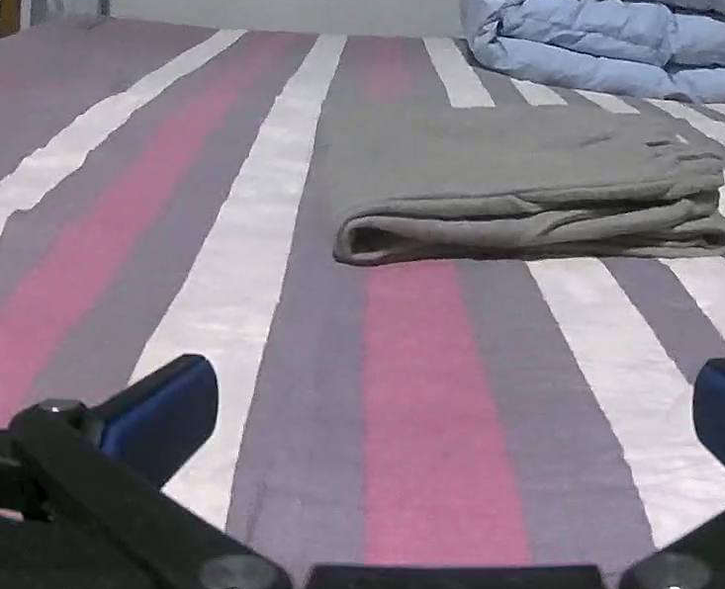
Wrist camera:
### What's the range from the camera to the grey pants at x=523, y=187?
44.9 cm

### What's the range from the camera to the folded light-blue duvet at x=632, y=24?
98.9 cm

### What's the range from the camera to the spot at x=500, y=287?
41.8 cm

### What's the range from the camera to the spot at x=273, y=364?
33.2 cm

